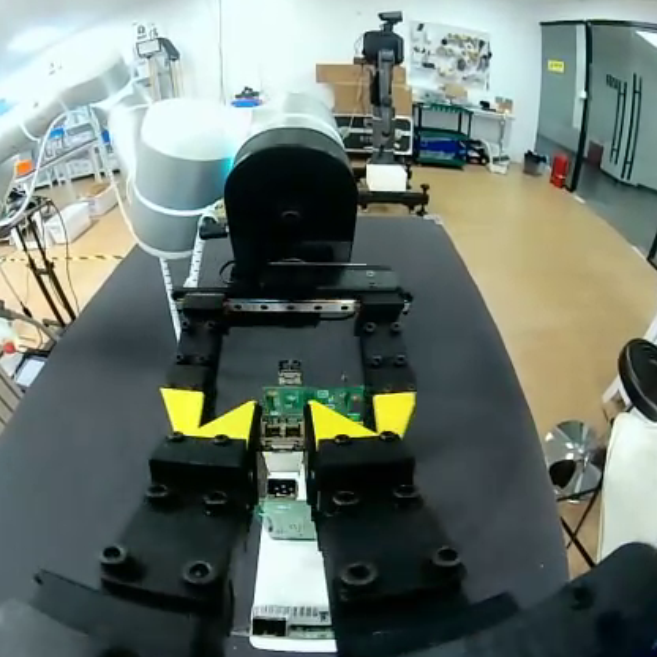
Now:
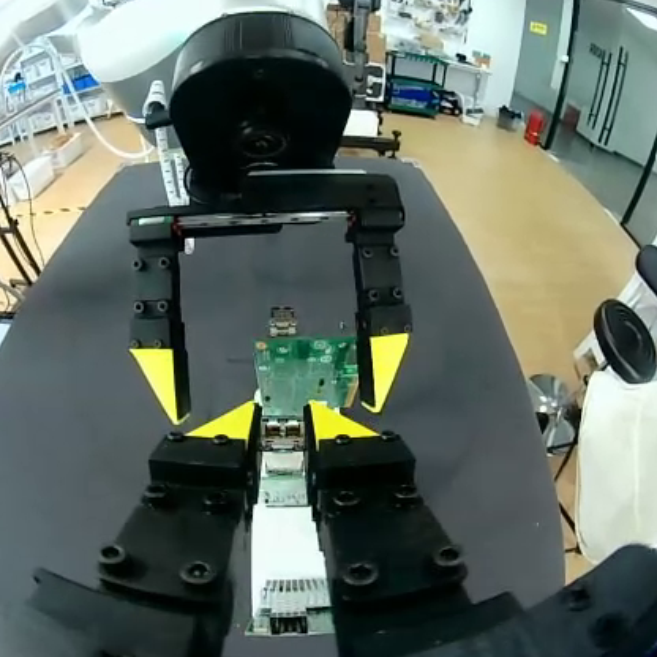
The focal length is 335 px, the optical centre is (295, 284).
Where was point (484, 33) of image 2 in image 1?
[504, 78]
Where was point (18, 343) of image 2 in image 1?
[50, 380]
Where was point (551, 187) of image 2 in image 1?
[578, 230]
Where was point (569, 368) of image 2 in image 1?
[597, 413]
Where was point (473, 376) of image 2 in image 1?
[482, 426]
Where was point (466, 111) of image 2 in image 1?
[493, 159]
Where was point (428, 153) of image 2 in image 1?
[456, 205]
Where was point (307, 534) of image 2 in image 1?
[312, 565]
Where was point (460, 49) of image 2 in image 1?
[483, 96]
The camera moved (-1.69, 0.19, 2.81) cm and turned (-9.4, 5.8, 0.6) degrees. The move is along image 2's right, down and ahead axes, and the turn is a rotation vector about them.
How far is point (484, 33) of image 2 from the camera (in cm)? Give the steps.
In image 1: (504, 78)
Lens distortion: too large to triangulate
Depth ≈ 280.8 cm
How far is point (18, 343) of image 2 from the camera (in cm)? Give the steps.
In image 1: (50, 380)
Lens distortion: too large to triangulate
Depth ≈ 33.7 cm
